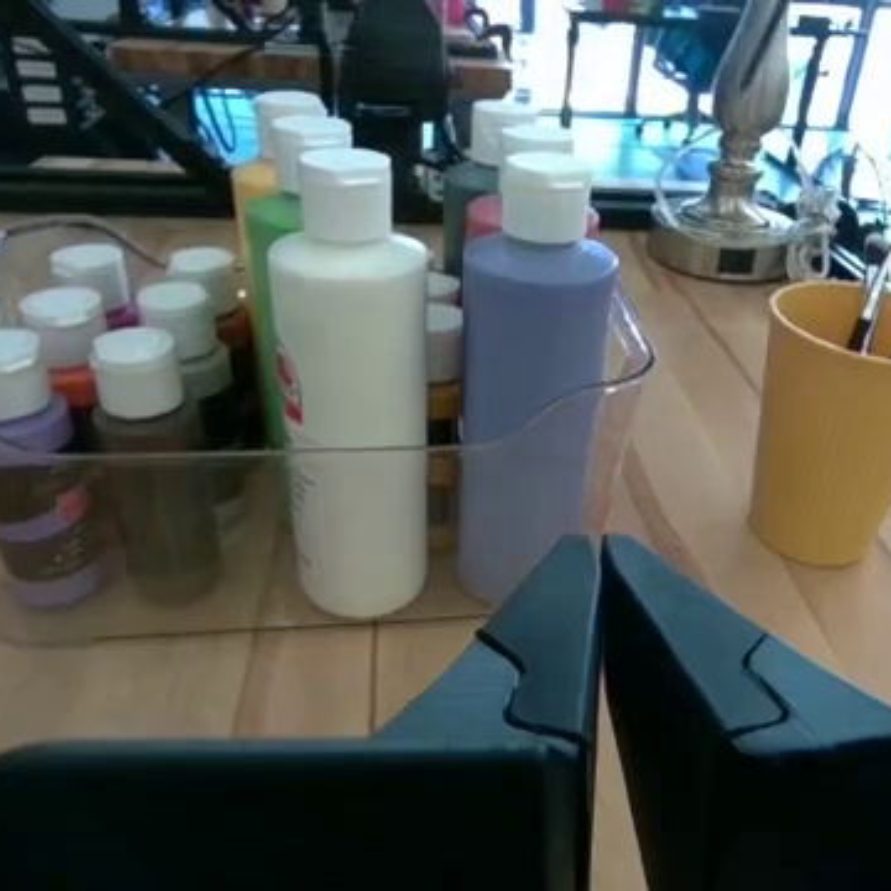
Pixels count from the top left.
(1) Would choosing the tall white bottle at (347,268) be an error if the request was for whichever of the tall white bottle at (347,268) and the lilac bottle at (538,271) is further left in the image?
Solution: no
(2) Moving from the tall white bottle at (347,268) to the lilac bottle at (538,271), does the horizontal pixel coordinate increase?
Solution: yes
